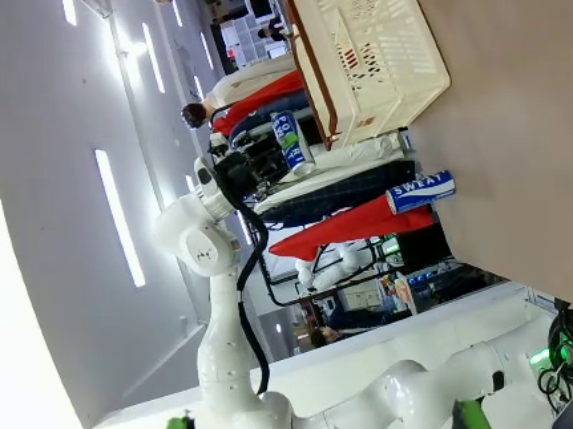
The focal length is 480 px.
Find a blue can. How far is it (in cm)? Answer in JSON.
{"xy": [423, 191], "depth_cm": 91.4}
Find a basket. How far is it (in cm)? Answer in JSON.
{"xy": [370, 37], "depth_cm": 70.1}
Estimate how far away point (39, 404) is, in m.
2.04
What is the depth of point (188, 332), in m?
4.29
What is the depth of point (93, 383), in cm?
236.1
